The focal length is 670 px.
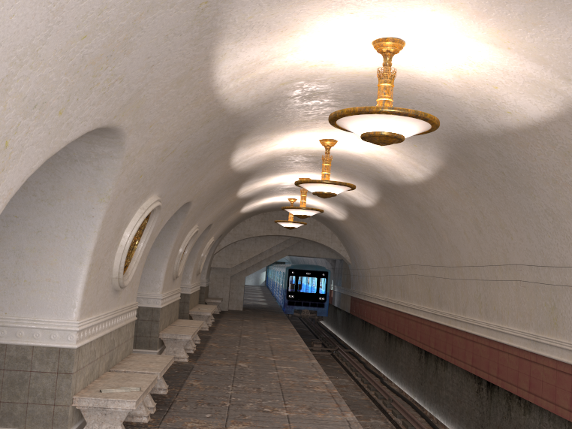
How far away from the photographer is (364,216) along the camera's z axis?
17.8 meters

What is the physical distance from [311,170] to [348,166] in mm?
1436

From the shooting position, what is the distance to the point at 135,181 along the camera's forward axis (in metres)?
6.73

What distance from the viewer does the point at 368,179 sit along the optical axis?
13587mm

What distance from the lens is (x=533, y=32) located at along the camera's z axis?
17.1ft

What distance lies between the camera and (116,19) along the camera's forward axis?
11.9 ft

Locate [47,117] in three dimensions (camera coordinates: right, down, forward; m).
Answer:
(-1.36, -0.55, 3.83)

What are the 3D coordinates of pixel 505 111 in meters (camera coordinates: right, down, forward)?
(2.29, -1.07, 6.90)

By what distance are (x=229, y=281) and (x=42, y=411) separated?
20248mm

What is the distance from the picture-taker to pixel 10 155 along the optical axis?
3666 mm

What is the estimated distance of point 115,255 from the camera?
7.56 meters

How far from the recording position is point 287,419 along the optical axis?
8.30 m

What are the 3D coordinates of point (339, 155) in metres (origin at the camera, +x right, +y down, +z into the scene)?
(0.99, -1.08, 12.22)

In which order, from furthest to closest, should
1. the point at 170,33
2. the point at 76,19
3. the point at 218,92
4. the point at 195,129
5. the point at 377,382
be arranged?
the point at 377,382, the point at 195,129, the point at 218,92, the point at 170,33, the point at 76,19

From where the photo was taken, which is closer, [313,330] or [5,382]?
[5,382]

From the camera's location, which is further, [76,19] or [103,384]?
[103,384]

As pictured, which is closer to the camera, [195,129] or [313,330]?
[195,129]

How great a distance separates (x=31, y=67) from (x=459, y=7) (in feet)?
10.9

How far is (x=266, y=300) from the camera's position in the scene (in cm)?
3715

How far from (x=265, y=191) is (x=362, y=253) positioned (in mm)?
5683

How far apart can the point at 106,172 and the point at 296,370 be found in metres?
7.46

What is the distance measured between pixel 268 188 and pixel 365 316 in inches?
298

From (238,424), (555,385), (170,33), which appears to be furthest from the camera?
(555,385)
